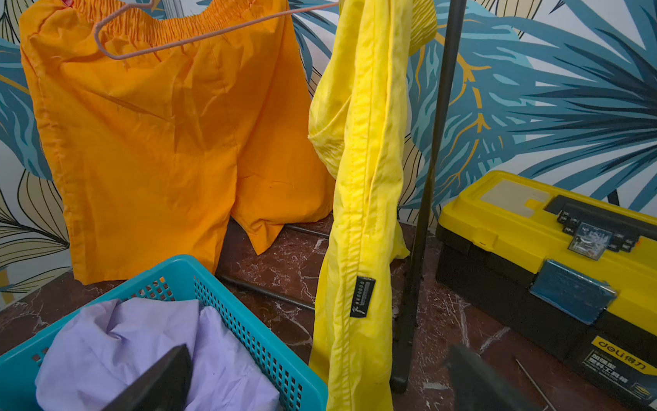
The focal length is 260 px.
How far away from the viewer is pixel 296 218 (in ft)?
2.017

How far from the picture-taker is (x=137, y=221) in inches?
19.66

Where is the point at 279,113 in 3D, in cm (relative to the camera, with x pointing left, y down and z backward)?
(10.1, -17.5, -53.0)

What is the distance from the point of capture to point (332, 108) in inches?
8.11

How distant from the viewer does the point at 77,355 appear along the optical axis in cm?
29.0

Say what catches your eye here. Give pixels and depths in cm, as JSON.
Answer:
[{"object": "perforated teal plastic basket", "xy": [232, 307], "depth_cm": 34.8}]

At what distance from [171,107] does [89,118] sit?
0.451ft

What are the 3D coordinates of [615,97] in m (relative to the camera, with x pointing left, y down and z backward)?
(-0.464, -0.162, -0.447)

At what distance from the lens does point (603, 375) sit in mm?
352

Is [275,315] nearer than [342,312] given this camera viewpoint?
No

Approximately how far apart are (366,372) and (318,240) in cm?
40.0

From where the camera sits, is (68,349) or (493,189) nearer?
(68,349)

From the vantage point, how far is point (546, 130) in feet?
1.651

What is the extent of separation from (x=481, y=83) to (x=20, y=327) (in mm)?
952

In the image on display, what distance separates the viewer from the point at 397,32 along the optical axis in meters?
0.144

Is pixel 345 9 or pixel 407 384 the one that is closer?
pixel 345 9

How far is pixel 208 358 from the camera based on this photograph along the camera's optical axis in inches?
13.41

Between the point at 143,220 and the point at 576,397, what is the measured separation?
2.442 feet
